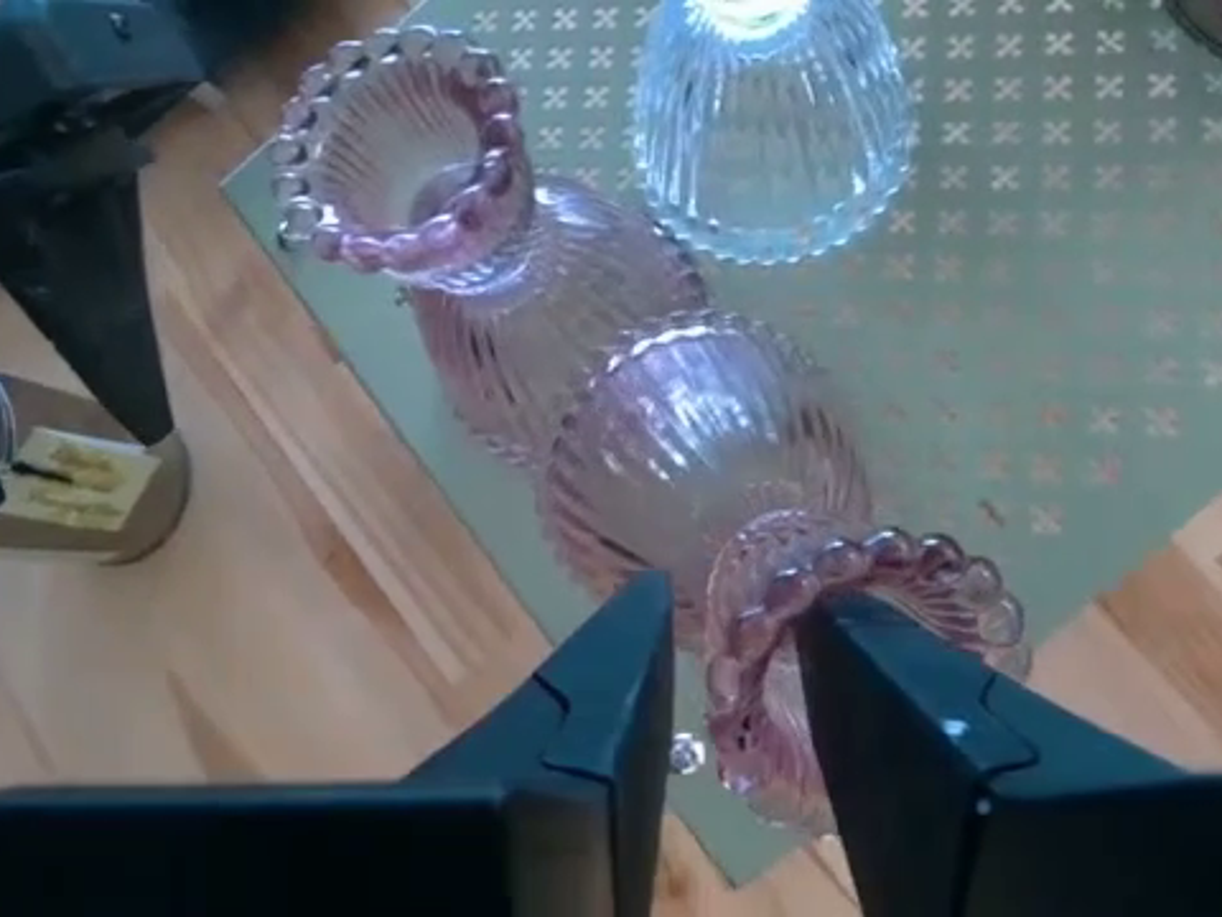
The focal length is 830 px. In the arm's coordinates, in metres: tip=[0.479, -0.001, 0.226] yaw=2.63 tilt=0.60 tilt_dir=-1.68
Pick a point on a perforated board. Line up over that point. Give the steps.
Perforated board: pixel (1164, 304)
Spot straight below the gripper: (845, 609)
Error right in the image ≈ 0.079 m
Error up in the image ≈ 0.066 m
Image right, in the arm's axes = (cos(yaw), sin(yaw)) = (cos(2.63), sin(2.63)) = (-0.872, 0.490)
Image up, in the arm's axes = (-sin(yaw), cos(yaw)) = (-0.490, -0.872)
Move = error right × image right + error up × image up = 0.079 × (-0.872, 0.490) + 0.066 × (-0.490, -0.872) = (-0.101, -0.019) m
Target = tip + move = (0.479, -0.001) + (-0.101, -0.019) = (0.378, -0.020) m
Length of the move = √((-0.101)² + (-0.019)²) = 0.103 m
Lined up before the move (within 0.02 m)? 0.103 ≥ 0.02, so no
